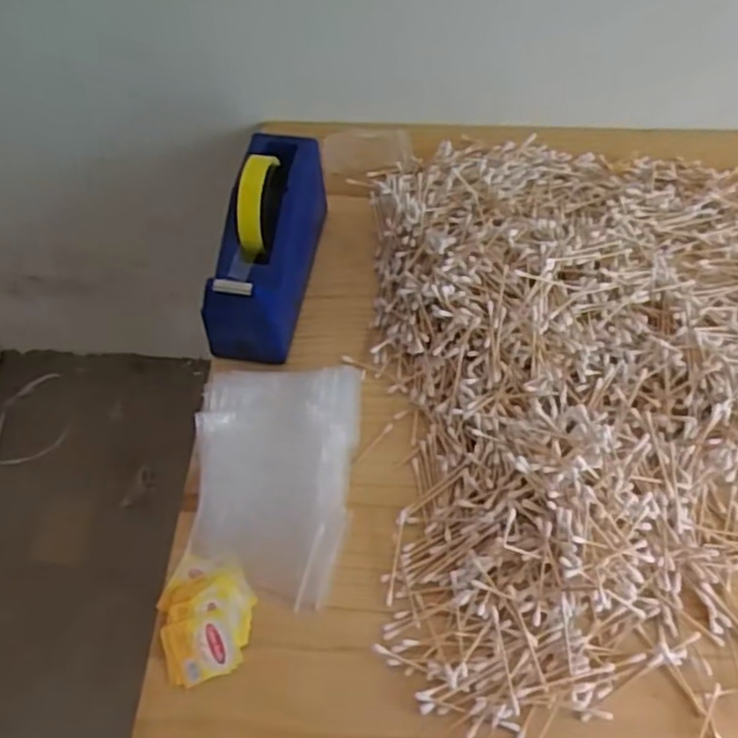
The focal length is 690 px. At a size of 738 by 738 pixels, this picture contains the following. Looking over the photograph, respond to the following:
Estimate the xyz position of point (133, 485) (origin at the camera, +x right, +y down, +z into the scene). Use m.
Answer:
(-0.360, 0.177, 1.059)

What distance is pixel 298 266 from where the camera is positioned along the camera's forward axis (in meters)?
0.635

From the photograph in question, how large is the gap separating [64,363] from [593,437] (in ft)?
3.002

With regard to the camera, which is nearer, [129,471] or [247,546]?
[247,546]

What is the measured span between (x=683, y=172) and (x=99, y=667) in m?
0.952

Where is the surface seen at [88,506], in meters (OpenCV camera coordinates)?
(-0.423, 0.207, 1.044)

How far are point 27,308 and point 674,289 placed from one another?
0.921 m

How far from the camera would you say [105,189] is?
41.52 inches

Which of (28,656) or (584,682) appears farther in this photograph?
(28,656)

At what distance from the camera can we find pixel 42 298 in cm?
106.5

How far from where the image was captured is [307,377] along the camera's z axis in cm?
56.9

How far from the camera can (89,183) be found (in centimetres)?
103.1

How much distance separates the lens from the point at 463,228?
0.667 m

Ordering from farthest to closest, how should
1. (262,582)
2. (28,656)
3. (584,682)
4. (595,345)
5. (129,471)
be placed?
1. (129,471)
2. (28,656)
3. (595,345)
4. (262,582)
5. (584,682)

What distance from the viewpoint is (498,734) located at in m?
0.457

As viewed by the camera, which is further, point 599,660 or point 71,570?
point 71,570

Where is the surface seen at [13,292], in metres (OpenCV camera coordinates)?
(-0.531, -0.114, 1.036)

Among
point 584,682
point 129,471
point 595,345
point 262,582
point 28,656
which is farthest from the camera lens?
point 129,471

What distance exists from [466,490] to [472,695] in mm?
144

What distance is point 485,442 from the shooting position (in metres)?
0.546

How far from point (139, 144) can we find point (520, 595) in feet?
2.948

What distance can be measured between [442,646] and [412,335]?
25.2cm

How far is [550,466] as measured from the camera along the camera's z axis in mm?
495
